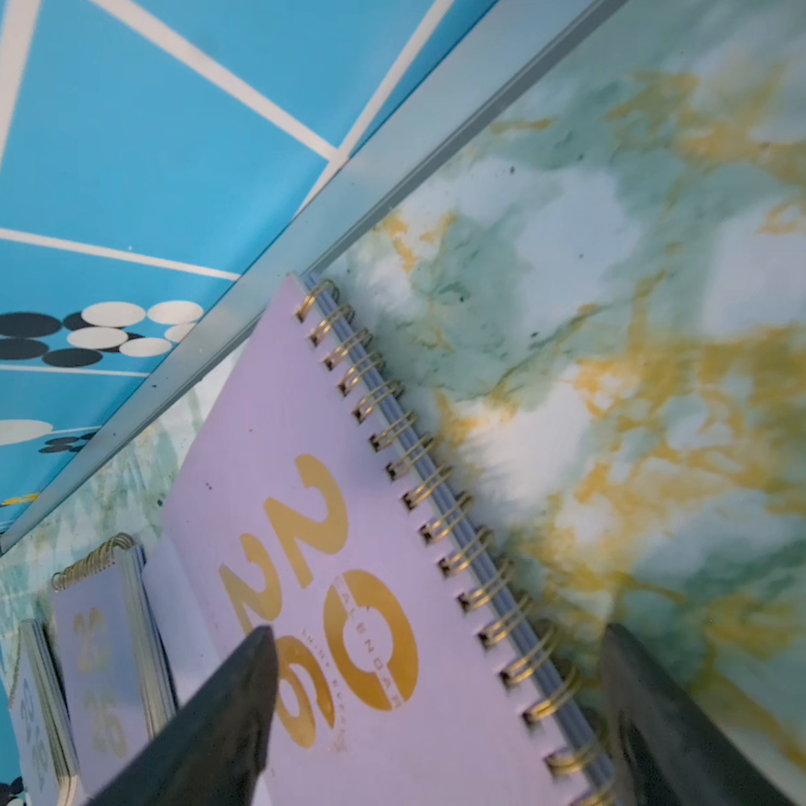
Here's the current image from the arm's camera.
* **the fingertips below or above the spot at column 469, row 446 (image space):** below
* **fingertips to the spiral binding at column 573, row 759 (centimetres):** 3.0 to the right; 1.7 down; 1.0 back
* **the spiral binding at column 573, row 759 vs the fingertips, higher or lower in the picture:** lower
